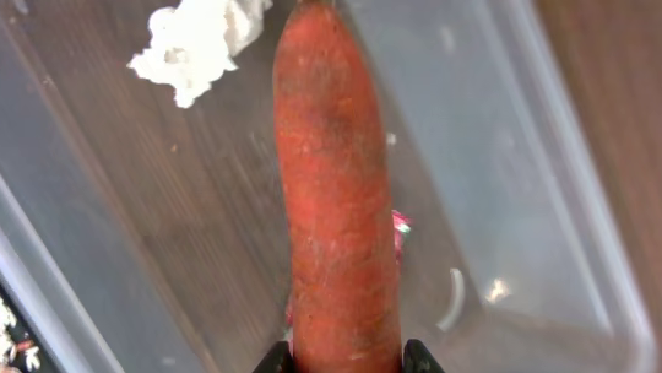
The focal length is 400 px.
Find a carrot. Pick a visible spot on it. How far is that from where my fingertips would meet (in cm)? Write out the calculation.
Where the fingertips would meet: pixel (348, 362), depth ≈ 9.5 cm
Carrot: pixel (329, 124), depth ≈ 8.1 cm
Ahead = object depth − fingertip depth = 8.1 − 9.5 = -1.4 cm
Right of the fingertips ≈ -0.4 cm
Down from the fingertips ≈ -5.3 cm
Straight-line distance = √(ahead² + right² + down²) = √((-1.4)² + (-0.4)² + (-5.3)²) = 5.5 cm
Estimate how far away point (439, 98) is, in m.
0.221
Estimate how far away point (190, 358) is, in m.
0.204
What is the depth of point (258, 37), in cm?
21.7
